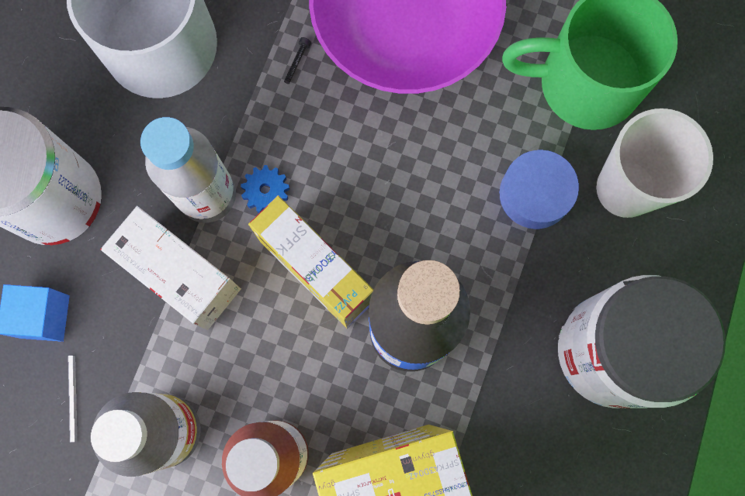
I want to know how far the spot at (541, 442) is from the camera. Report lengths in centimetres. 65.5 cm.
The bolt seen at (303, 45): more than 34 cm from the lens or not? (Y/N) Y.
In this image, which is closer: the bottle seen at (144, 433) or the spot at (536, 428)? The bottle seen at (144, 433).
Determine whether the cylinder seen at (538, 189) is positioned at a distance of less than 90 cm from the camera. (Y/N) Y.
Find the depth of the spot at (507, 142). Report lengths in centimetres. 69.3 cm.
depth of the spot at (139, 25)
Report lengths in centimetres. 70.9 cm.
